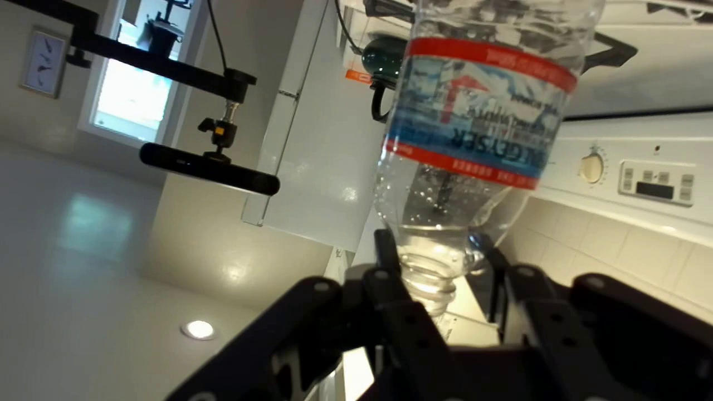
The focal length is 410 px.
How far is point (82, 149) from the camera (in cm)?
404.0
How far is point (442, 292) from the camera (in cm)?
14.9
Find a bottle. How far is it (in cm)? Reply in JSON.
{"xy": [493, 59], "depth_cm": 12.1}
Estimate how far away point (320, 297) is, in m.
0.113
